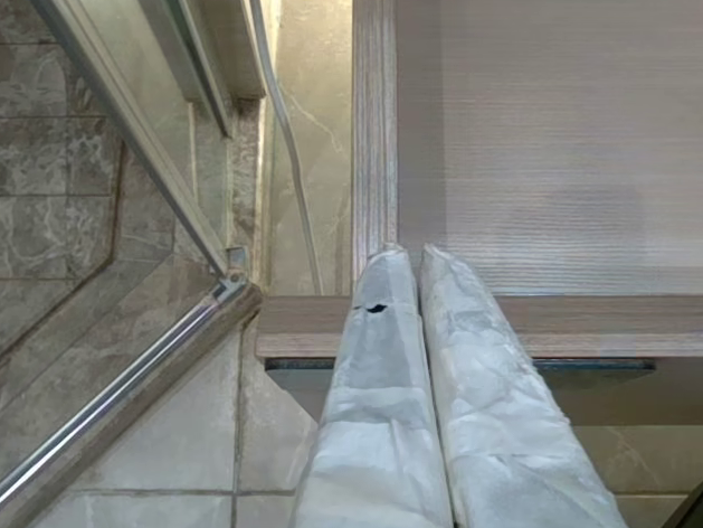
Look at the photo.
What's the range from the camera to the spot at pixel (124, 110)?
34.9 centimeters.
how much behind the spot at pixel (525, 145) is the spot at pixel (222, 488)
18.5 centimeters.
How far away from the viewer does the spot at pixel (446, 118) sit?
40.2 centimeters.
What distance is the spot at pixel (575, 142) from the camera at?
39.7 centimeters.
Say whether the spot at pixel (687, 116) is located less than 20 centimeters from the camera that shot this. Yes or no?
No.
